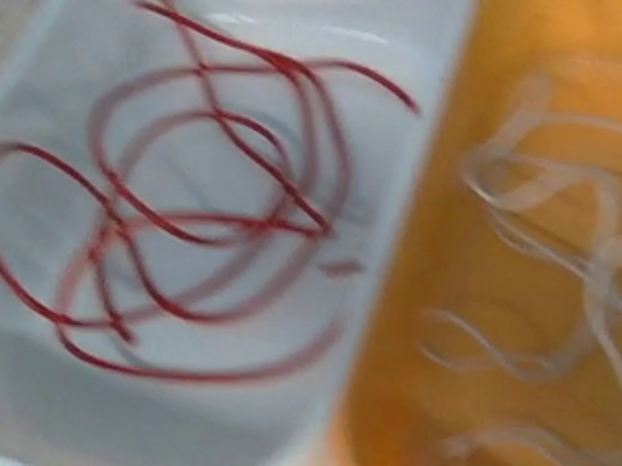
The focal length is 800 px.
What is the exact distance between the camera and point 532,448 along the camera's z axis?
0.895 ft

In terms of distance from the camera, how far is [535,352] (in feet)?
0.953

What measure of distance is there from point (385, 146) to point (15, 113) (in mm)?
146

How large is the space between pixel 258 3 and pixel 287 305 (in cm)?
14.8

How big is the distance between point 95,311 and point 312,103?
12.9cm

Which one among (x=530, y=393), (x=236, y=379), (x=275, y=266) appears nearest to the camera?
(x=530, y=393)

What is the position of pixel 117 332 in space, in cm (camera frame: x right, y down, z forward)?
(-7.7, 4.0, 32.5)

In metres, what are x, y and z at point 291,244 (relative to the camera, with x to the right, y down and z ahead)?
(-0.007, 0.005, 0.330)

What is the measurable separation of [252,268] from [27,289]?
3.54 inches

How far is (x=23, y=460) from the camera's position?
24.0 centimetres

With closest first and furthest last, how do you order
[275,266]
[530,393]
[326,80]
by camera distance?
[530,393], [275,266], [326,80]

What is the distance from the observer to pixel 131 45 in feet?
1.209

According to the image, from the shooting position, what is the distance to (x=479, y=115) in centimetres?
32.5

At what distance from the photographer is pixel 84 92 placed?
0.348 m

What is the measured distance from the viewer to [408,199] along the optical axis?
25.7cm

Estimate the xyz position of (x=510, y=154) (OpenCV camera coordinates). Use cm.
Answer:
(8.3, -3.2, 33.2)

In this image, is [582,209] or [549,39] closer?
[582,209]

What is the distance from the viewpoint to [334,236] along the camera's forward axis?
328 millimetres

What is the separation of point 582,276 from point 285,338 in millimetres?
117

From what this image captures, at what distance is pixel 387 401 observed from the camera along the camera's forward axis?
10.55 inches

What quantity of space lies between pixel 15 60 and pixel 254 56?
4.20 inches

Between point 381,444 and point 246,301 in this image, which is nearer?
point 381,444

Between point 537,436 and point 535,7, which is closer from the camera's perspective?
point 537,436
